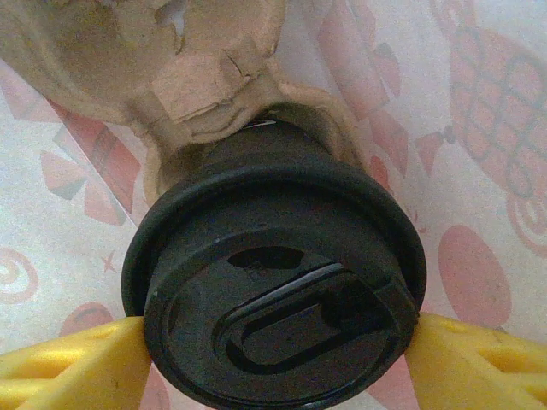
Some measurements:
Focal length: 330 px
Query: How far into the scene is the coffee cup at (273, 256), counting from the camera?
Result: 78 mm.
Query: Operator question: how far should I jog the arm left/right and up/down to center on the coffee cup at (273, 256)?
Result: Left 1 mm and up 28 mm.
